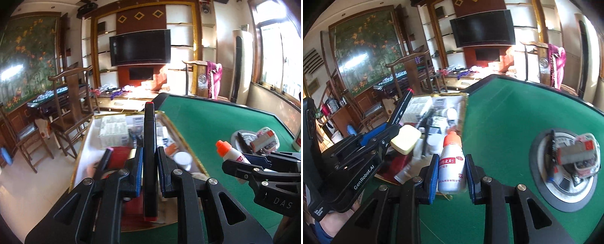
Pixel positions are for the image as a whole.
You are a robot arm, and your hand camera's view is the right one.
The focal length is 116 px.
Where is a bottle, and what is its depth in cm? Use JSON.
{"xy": [452, 168], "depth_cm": 10.2}
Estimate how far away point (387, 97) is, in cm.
133.7
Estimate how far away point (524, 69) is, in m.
1.587
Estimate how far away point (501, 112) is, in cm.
33.2
